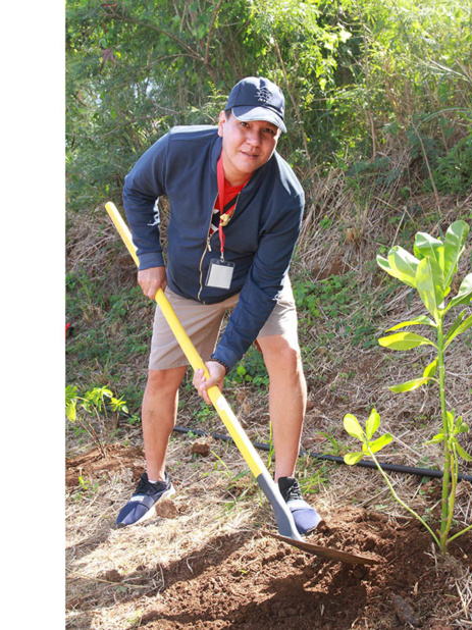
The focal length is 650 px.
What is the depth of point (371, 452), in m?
1.658
